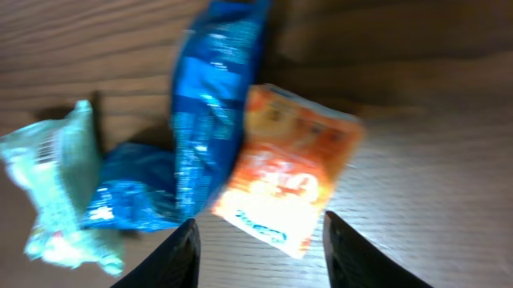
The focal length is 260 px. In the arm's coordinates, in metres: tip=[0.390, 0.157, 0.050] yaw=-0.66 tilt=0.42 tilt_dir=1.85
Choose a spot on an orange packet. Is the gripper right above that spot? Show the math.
Orange packet: pixel (303, 136)
Going straight down, the gripper lands at: (272, 210)
Offset right in the picture ≈ 0.012 m
Offset up in the picture ≈ 0.035 m
Picture right, in the arm's axes = (cos(yaw), sin(yaw)) = (cos(-0.66), sin(-0.66)) = (0.790, -0.613)
Picture up, in the arm's axes = (-sin(yaw), cos(yaw)) = (0.613, 0.790)
Move = offset right × picture right + offset up × picture up = 0.012 × (0.790, -0.613) + 0.035 × (0.613, 0.790) = (0.031, 0.020) m
Target = tip + move = (0.390, 0.157) + (0.031, 0.020) = (0.421, 0.177) m
Length of the move = √(0.031² + 0.020²) = 0.037 m
Lined up (within 0.02 m)? 0.037 ≥ 0.02, so no
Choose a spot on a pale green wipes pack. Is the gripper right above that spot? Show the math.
Pale green wipes pack: pixel (50, 155)
Going straight down, the gripper lands at: (272, 210)
Offset right in the picture ≈ -0.144 m
Offset up in the picture ≈ 0.014 m
Picture right, in the arm's axes = (cos(yaw), sin(yaw)) = (cos(-0.66), sin(-0.66)) = (0.790, -0.613)
Picture up, in the arm's axes = (-sin(yaw), cos(yaw)) = (0.613, 0.790)
Move = offset right × picture right + offset up × picture up = -0.144 × (0.790, -0.613) + 0.014 × (0.613, 0.790) = (-0.105, 0.099) m
Target = tip + move = (0.390, 0.157) + (-0.105, 0.099) = (0.285, 0.256) m
Length of the move = √((-0.105)² + 0.099²) = 0.144 m
Lined up (within 0.02 m)? 0.144 ≥ 0.02, so no
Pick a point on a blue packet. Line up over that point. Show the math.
Blue packet: pixel (220, 58)
Going straight down, the gripper lands at: (272, 210)
Offset right in the picture ≈ -0.024 m
Offset up in the picture ≈ 0.066 m
Picture right, in the arm's axes = (cos(yaw), sin(yaw)) = (cos(-0.66), sin(-0.66)) = (0.790, -0.613)
Picture up, in the arm's axes = (-sin(yaw), cos(yaw)) = (0.613, 0.790)
Move = offset right × picture right + offset up × picture up = -0.024 × (0.790, -0.613) + 0.066 × (0.613, 0.790) = (0.021, 0.067) m
Target = tip + move = (0.390, 0.157) + (0.021, 0.067) = (0.411, 0.224) m
Length of the move = √(0.021² + 0.067²) = 0.070 m
Already lined up (within 0.02 m)? 0.070 ≥ 0.02, so no
